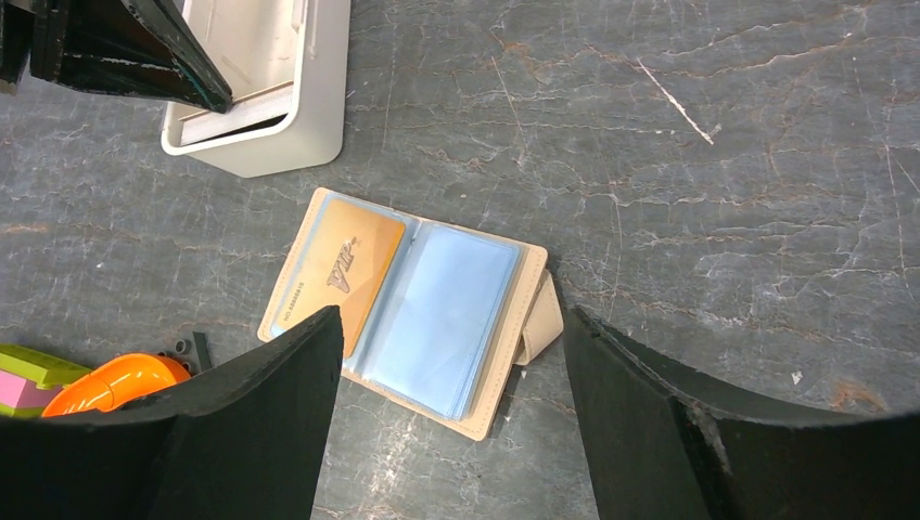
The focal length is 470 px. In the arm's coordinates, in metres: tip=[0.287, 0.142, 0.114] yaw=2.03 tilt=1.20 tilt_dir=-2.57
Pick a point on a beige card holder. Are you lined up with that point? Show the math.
Beige card holder: at (528, 327)
Spot straight below the gripper: (508, 347)
Error right in the image ≈ 0.011 m
Error up in the image ≈ 0.010 m
Image right, in the arm's axes = (cos(yaw), sin(yaw)) = (cos(2.03), sin(2.03)) = (-0.443, 0.896)
Image up, in the arm's axes = (-sin(yaw), cos(yaw)) = (-0.896, -0.443)
Move = error right · image right + error up · image up = 0.011 · (-0.443, 0.896) + 0.010 · (-0.896, -0.443) = (-0.014, 0.005) m
Goal = tip + move = (0.287, 0.142) + (-0.014, 0.005) = (0.273, 0.147) m
Distance to move = √((-0.014)² + 0.005²) = 0.015 m
Lined up (within 0.02 m)? 0.015 < 0.02, so yes
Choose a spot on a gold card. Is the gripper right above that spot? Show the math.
Gold card: at (356, 238)
Spot straight below the gripper: (508, 347)
Error right in the image ≈ -0.091 m
Error up in the image ≈ 0.069 m
Image right, in the arm's axes = (cos(yaw), sin(yaw)) = (cos(2.03), sin(2.03)) = (-0.443, 0.896)
Image up, in the arm's axes = (-sin(yaw), cos(yaw)) = (-0.896, -0.443)
Move = error right · image right + error up · image up = -0.091 · (-0.443, 0.896) + 0.069 · (-0.896, -0.443) = (-0.022, -0.112) m
Goal = tip + move = (0.287, 0.142) + (-0.022, -0.112) = (0.265, 0.030) m
Distance to move = √((-0.022)² + (-0.112)²) = 0.114 m
Lined up (within 0.02 m)? 0.114 ≥ 0.02, so no
